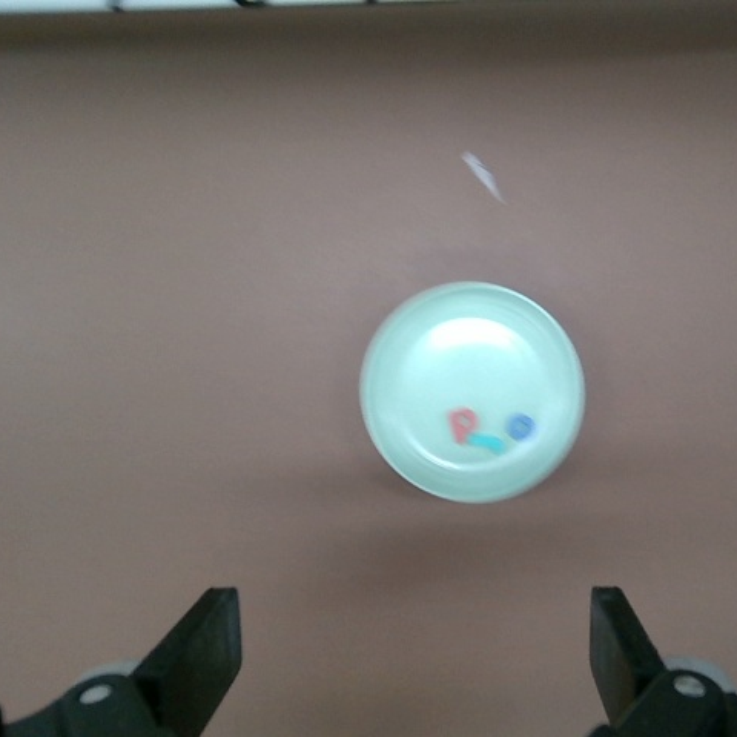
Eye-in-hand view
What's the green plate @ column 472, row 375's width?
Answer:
20.1 centimeters
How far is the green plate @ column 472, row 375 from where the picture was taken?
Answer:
55.5 centimeters
